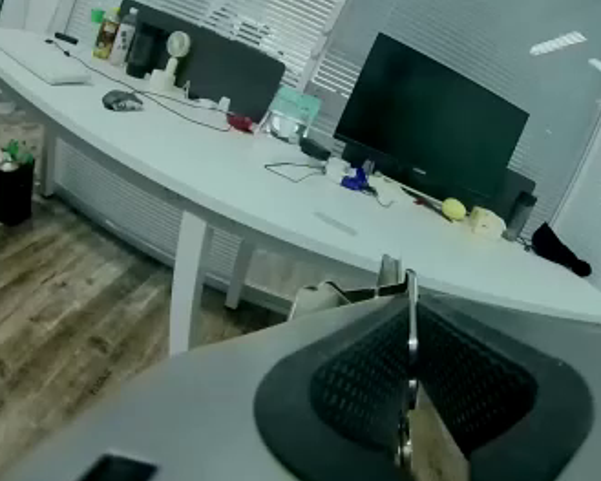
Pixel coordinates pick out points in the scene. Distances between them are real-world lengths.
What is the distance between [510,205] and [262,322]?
46.43 inches

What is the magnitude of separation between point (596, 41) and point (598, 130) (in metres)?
0.44

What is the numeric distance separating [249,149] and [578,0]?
146.7 cm

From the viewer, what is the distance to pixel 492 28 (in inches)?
25.35

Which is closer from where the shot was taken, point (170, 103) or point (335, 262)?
point (335, 262)

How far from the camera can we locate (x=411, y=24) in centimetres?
72.5

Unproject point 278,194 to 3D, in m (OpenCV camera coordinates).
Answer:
(-0.046, -0.090, 0.575)

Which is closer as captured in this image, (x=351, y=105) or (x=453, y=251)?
(x=453, y=251)

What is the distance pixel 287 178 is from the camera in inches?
26.24

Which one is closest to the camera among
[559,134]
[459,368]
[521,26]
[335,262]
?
[459,368]

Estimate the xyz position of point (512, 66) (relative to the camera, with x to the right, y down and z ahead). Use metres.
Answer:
(0.767, -0.646, 0.686)

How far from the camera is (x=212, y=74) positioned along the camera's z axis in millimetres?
914

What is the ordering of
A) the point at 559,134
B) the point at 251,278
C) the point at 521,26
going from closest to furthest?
the point at 521,26 < the point at 559,134 < the point at 251,278

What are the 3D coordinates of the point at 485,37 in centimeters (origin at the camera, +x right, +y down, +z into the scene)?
(63.2, -74.2, 66.9)

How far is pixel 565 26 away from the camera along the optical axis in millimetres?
532

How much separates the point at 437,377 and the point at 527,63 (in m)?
1.21

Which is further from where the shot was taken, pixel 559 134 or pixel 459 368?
pixel 559 134

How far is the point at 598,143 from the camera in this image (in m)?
0.67

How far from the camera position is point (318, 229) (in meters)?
0.51

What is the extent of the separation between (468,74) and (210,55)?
95.6 centimetres

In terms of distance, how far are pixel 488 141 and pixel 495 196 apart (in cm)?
26.7

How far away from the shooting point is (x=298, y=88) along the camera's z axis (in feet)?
2.98

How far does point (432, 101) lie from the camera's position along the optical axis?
27.43 inches
